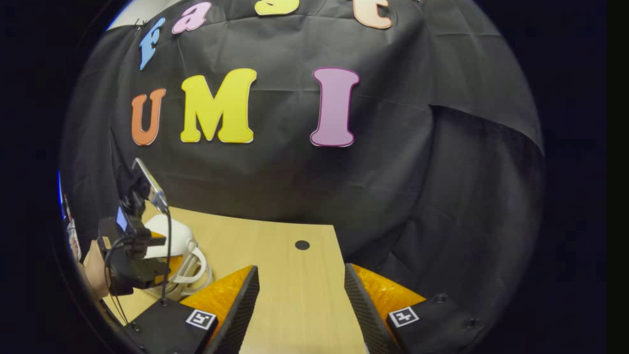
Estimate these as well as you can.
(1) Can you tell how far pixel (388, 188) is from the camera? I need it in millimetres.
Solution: Depth: 823 mm.
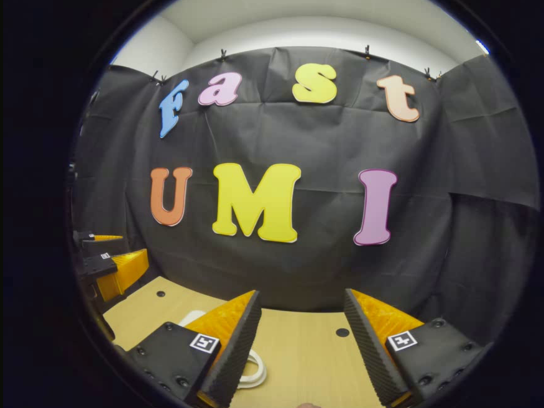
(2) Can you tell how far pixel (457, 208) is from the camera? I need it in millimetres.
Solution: Depth: 618 mm.
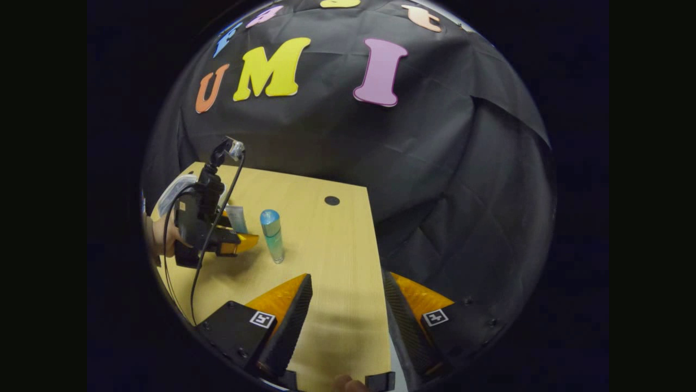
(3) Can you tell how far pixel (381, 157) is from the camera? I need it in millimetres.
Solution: Depth: 698 mm.
